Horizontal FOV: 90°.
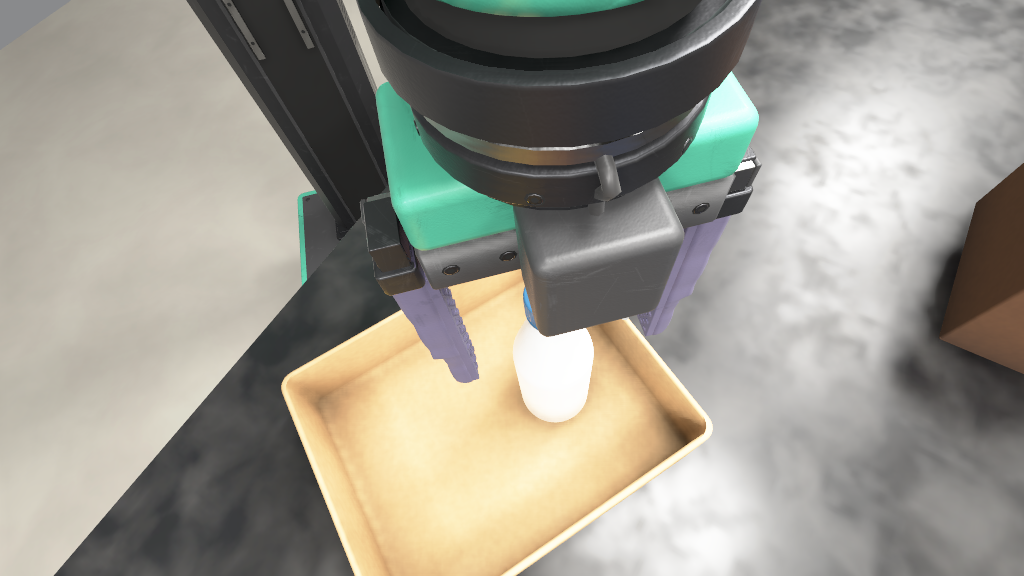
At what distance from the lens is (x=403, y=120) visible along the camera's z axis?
11.5cm

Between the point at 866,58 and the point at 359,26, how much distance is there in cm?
186.1

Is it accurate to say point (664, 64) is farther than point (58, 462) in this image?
No

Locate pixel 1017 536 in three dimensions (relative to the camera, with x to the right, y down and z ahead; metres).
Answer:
(0.312, 0.154, 0.316)

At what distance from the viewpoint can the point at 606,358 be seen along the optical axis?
386 millimetres

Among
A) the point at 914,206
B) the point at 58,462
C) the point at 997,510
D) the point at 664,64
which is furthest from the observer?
the point at 58,462

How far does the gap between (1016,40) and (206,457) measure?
0.825 metres

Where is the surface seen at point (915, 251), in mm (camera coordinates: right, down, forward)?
(324, -29, 410)

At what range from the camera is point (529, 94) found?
7.1 centimetres

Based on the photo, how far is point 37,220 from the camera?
5.311 ft

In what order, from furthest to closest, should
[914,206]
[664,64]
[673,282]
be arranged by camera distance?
[914,206] → [673,282] → [664,64]

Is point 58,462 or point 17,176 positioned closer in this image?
point 58,462

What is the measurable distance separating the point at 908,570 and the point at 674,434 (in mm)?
154

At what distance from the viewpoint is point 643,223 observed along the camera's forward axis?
10.2 centimetres

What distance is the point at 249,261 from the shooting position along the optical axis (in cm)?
147.6

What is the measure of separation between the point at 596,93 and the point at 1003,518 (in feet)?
1.392

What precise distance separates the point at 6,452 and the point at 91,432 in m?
0.213

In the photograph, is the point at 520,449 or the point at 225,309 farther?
the point at 225,309

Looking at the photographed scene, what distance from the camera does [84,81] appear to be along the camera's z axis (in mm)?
1920

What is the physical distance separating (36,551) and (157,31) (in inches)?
73.28

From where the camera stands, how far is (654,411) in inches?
14.35

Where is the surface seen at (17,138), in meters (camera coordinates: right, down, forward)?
(-1.746, -0.528, 1.805)

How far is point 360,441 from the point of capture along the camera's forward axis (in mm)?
372
